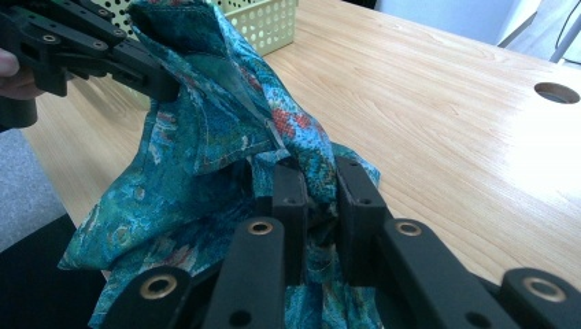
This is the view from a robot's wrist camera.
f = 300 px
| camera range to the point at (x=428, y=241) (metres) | 0.067 |
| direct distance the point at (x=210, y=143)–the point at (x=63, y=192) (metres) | 0.219 |
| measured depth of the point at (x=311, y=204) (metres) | 0.095 |
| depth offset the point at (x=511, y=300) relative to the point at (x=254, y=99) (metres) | -0.070 |
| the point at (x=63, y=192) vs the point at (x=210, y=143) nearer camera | point at (x=210, y=143) |
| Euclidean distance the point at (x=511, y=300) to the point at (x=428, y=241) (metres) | 0.018 |
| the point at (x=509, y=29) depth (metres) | 1.637 |
